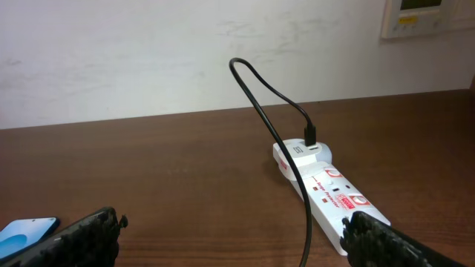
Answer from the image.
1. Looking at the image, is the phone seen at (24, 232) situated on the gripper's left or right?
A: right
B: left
B: left
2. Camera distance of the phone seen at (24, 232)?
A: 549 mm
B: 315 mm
B: 315 mm
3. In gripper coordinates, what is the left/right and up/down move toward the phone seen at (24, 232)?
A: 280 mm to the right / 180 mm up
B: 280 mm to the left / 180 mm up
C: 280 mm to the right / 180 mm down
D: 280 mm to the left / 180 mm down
D: 280 mm to the left / 180 mm down
